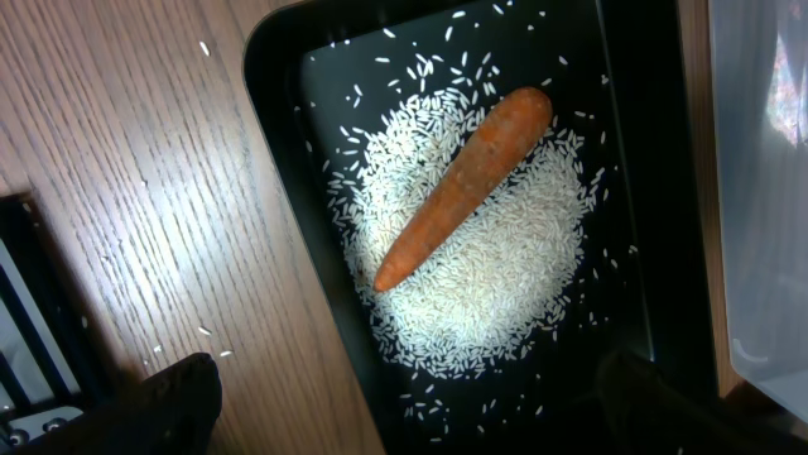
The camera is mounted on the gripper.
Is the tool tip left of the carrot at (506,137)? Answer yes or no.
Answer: yes
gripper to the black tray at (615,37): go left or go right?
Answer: right
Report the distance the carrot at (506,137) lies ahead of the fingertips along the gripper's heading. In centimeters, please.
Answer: 12.3
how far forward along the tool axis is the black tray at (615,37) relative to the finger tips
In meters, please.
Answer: 0.160
